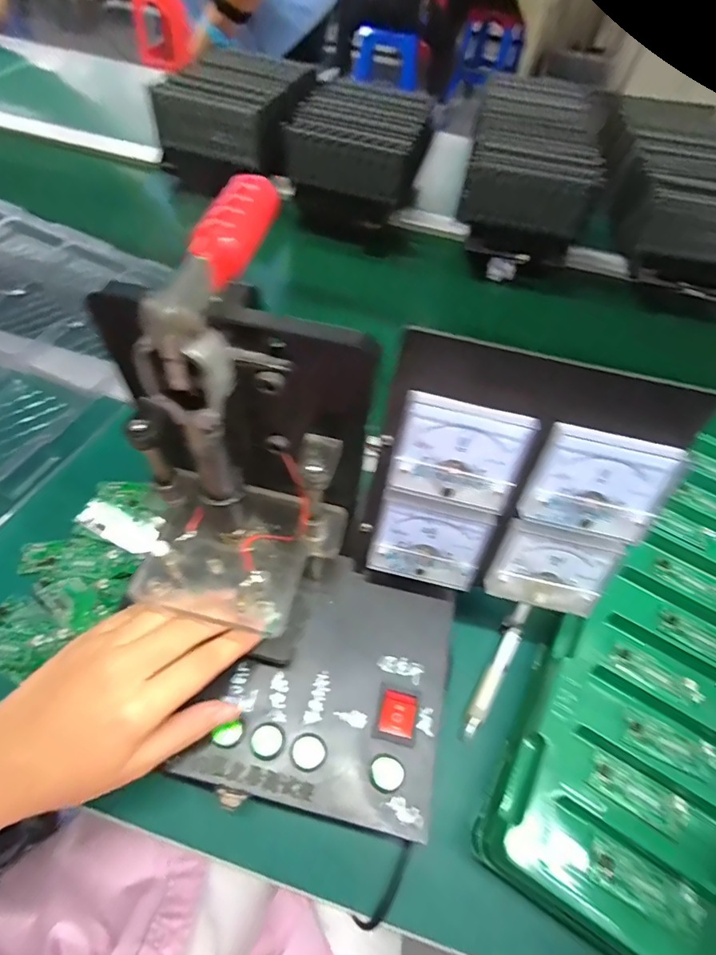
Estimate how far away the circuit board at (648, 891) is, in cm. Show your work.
Edge pixels: (588, 851), (704, 924)
Real size: about 7.5 cm
Size in the image = sqrt((704 - 588)^2 + (924 - 851)^2) = 137 px
Focal length: about 470 px
Depth = focal length * real size / size in the image = 470 * 7.5 / 137 = 25.7 cm
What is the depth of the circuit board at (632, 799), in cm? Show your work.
Edge pixels: (592, 766), (688, 824)
Real size: about 6.7 cm
Size in the image = sqrt((688 - 592)^2 + (824 - 766)^2) = 112 px
Depth = focal length * real size / size in the image = 470 * 6.7 / 112 = 28.1 cm
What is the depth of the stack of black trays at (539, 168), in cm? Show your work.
Edge pixels: (554, 79), (518, 254)
Real size: about 26.9 cm
Size in the image = sqrt((554 - 518)^2 + (254 - 79)^2) = 179 px
Depth = focal length * real size / size in the image = 470 * 26.9 / 179 = 70.6 cm
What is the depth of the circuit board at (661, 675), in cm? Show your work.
Edge pixels: (610, 650), (705, 701)
Real size: about 7.3 cm
Size in the image = sqrt((705 - 610)^2 + (701 - 650)^2) = 108 px
Depth = focal length * real size / size in the image = 470 * 7.3 / 108 = 31.8 cm
